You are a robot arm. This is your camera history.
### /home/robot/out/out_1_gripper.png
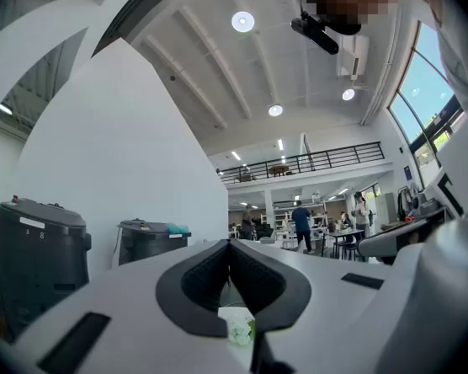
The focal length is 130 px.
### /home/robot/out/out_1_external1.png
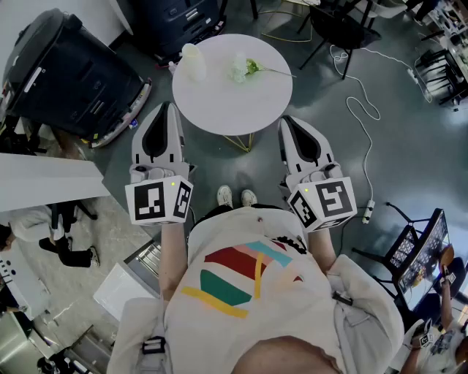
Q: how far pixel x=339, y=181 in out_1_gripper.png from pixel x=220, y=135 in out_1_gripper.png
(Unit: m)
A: 5.97 m
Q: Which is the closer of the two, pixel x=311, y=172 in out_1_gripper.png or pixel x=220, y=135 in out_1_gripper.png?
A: Pixel x=311, y=172 in out_1_gripper.png
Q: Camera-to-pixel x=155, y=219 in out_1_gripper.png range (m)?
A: 1.55 m
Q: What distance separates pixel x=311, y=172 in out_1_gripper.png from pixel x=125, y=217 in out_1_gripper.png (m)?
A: 5.51 m
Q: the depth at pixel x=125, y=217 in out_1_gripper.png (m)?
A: 1.18 m
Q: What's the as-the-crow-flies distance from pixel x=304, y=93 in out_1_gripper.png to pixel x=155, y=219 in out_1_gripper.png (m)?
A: 6.82 m
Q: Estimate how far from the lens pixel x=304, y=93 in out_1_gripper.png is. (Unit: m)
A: 4.40 m
